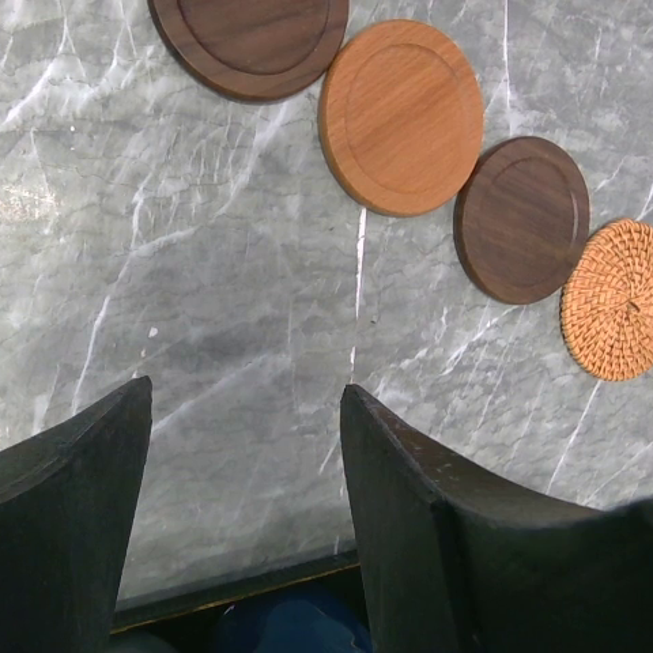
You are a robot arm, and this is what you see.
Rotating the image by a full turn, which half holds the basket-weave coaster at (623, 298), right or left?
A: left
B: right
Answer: B
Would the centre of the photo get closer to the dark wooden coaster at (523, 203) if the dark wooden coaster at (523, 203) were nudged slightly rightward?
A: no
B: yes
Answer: A
